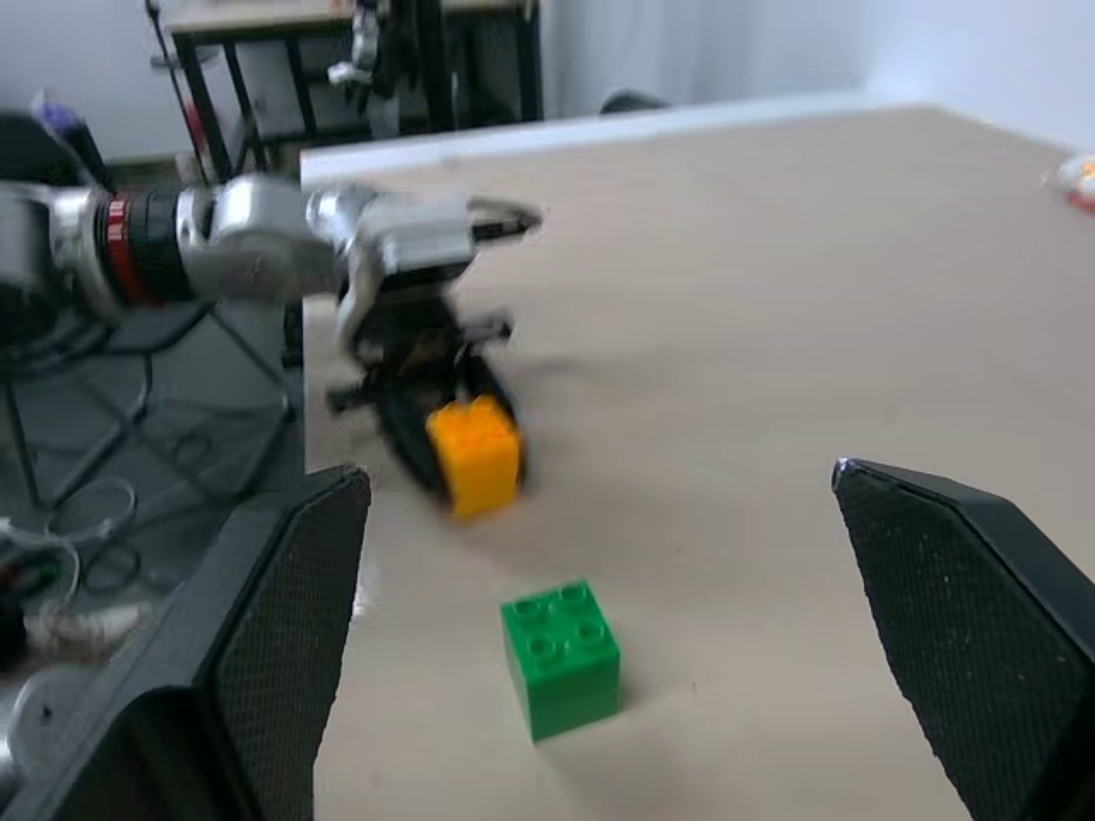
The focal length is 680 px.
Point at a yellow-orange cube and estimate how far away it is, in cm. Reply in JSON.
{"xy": [474, 455], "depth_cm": 28.8}
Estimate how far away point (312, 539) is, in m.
0.077
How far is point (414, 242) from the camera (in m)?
0.298
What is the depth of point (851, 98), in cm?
86.6
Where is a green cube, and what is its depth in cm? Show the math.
Pixel: (562, 659)
Edges: (543, 593), (585, 724)
Size in the image = sqrt((585 - 543)**2 + (724 - 593)**2) = 138 px
Real size ~ 4.5 cm
Distance from the camera = focal length * real size / size in the image = 680 * 4.5 / 138 = 22.2 cm
